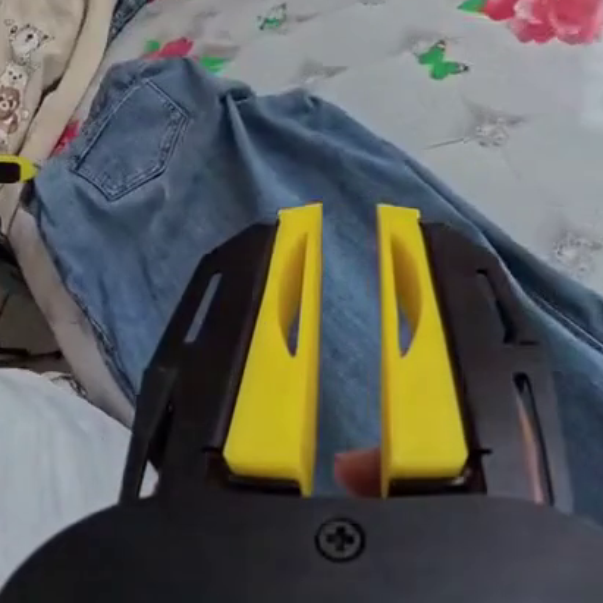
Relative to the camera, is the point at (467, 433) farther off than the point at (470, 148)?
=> no
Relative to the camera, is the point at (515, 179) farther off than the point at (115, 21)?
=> no
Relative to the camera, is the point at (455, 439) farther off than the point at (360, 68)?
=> no
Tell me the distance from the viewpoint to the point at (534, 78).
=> around 31.5 cm
